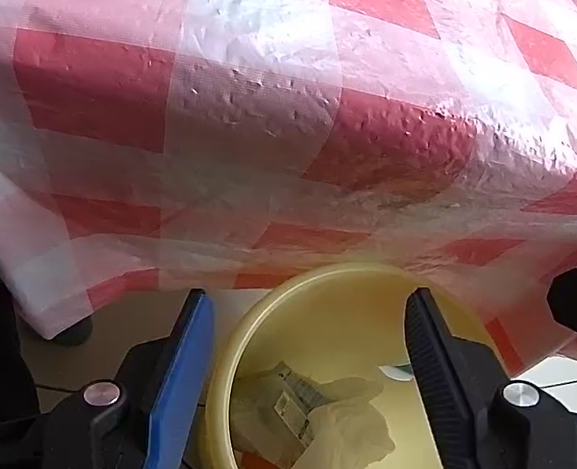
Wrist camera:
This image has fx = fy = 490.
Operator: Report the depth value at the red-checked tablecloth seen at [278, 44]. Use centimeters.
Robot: approx. 15.9 centimeters
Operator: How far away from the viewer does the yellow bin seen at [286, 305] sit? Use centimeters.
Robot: approx. 32.2 centimeters
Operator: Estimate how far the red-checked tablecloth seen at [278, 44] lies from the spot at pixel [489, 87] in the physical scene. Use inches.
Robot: approx. 3.8 inches
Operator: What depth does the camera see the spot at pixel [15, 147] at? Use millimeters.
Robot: approx. 182 millimeters
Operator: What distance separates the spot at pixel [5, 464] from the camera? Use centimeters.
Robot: approx. 6.7 centimeters
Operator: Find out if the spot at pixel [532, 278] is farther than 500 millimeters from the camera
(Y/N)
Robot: N
